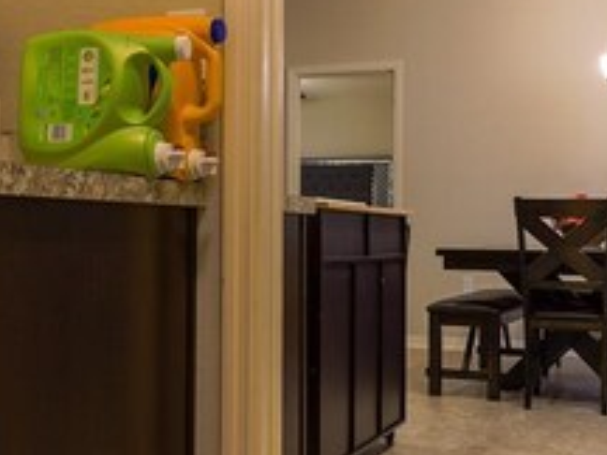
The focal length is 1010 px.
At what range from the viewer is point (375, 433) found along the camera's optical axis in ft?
11.3

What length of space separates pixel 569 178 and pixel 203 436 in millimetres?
5613

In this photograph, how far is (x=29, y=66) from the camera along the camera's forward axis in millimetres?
1384

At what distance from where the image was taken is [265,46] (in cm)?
149

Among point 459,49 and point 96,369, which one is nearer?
point 96,369

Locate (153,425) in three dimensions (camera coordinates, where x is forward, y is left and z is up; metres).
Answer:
(1.38, 0.21, -0.27)

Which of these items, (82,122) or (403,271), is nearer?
(82,122)

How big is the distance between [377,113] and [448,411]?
15.0ft

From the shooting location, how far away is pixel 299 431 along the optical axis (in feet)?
8.21

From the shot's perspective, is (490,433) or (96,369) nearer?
(96,369)

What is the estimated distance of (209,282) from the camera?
1499 millimetres

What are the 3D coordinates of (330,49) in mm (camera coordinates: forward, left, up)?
(7183, -185, 1287)

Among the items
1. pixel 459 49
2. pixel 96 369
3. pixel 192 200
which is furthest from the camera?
pixel 459 49

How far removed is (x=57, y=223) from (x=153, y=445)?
1.31 feet

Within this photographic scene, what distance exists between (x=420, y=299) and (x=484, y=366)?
1946mm

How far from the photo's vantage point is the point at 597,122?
6.71 metres

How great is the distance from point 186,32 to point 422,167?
18.6 feet

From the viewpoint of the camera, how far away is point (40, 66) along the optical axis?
1.37 meters

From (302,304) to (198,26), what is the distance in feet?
4.31

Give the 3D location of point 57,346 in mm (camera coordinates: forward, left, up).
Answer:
(1127, 277, -133)

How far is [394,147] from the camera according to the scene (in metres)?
7.03

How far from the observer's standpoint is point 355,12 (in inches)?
280

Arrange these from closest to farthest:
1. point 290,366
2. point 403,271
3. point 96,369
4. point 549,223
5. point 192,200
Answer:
point 96,369 → point 192,200 → point 290,366 → point 403,271 → point 549,223
